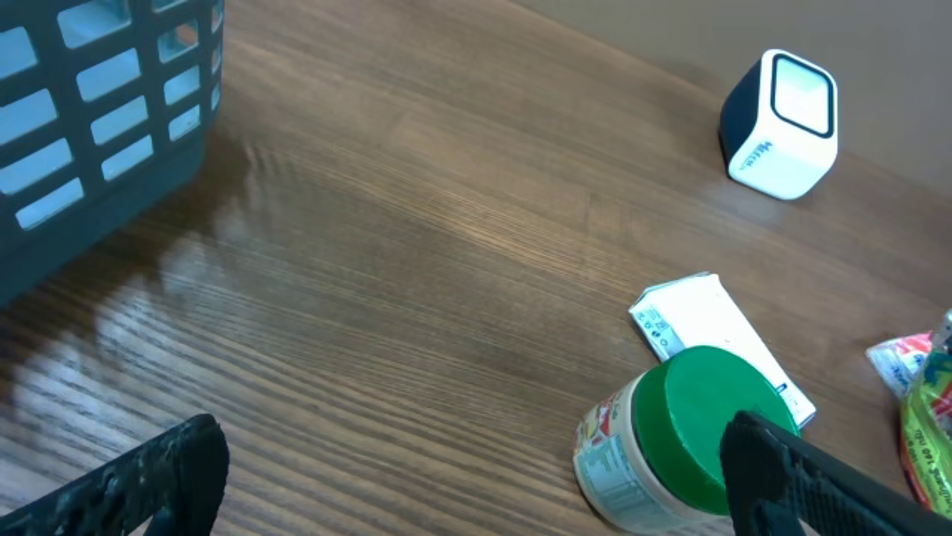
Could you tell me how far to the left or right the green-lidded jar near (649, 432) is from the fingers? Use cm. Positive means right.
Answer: +7.0
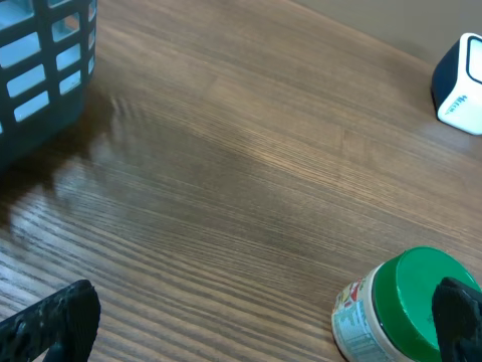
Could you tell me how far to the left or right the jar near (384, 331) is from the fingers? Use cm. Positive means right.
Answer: +6.8
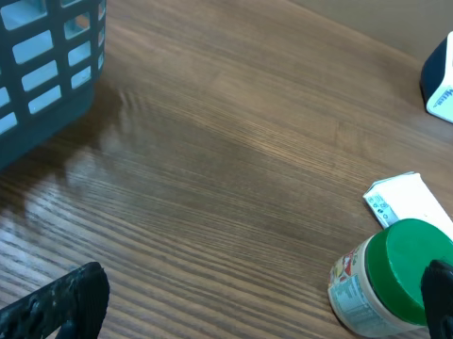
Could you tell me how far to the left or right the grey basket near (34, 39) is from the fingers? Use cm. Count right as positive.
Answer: -13.4
